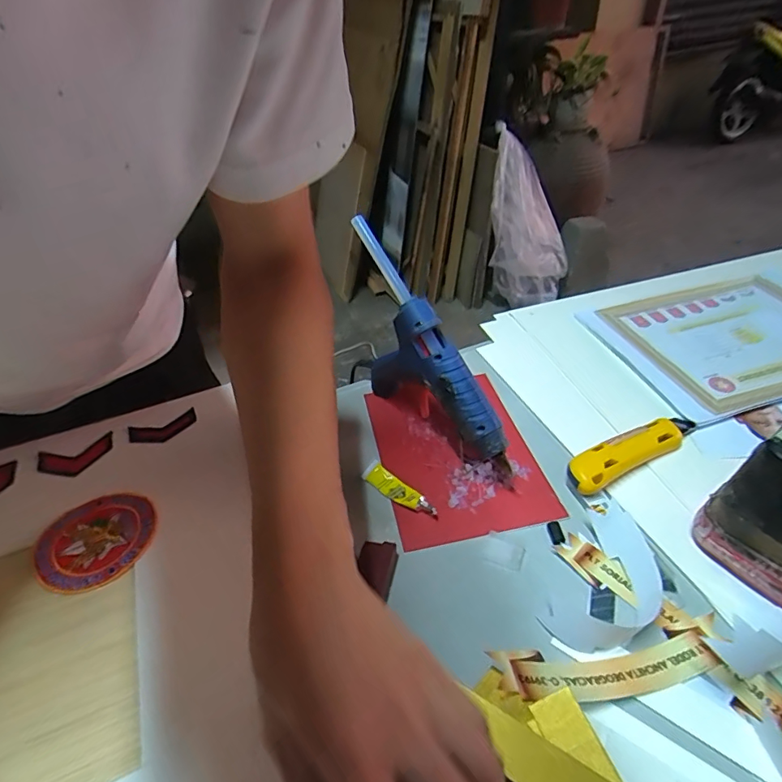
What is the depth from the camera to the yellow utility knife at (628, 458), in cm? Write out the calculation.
Edges: (575, 488), (693, 422)
Real size parallel to the image plane ≈ 12.2 cm
Size in pixels = √((693 - 575)² + (488 - 422)²) = 135 px
Focal length ≈ 490 px
Distance from the camera = focal length × real size / size in pixels = 490 × 12.2 / 135 = 44.3 cm
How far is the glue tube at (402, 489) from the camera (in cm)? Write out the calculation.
Edges: (367, 468), (435, 518)
Real size parallel to the image plane ≈ 7.3 cm
Size in pixels = √((435 - 367)² + (518 - 468)²) = 84 px
Distance from the camera = focal length × real size / size in pixels = 490 × 7.3 / 84 = 42.6 cm
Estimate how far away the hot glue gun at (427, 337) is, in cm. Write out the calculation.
Edges: (351, 220), (511, 484)
Real size parallel to the image plane ≈ 29.4 cm
Size in pixels = √((511 - 351)² + (484 - 220)²) = 309 px
Distance from the camera = focal length × real size / size in pixels = 490 × 29.4 / 309 = 46.6 cm
